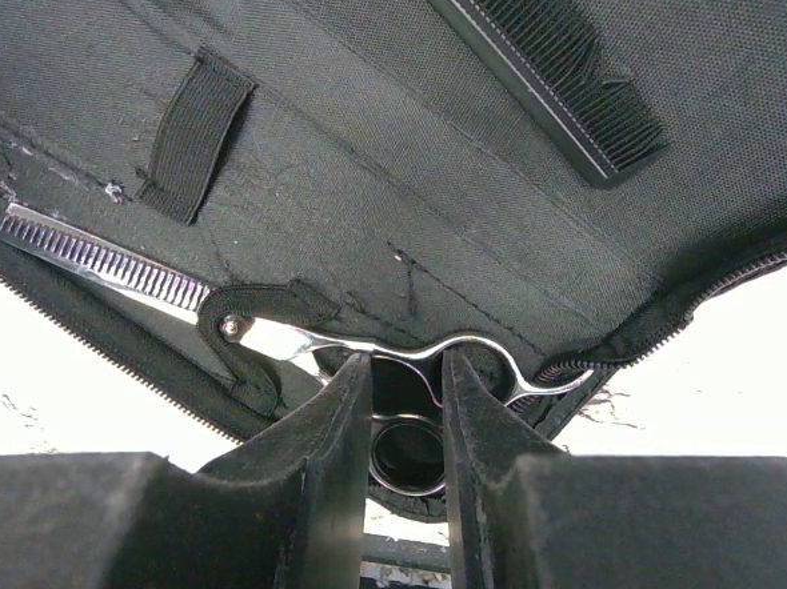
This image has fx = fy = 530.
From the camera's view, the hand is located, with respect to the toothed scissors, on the right.
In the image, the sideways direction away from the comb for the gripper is left.
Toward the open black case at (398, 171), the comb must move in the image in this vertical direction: down.
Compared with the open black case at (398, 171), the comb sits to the right in the photo.
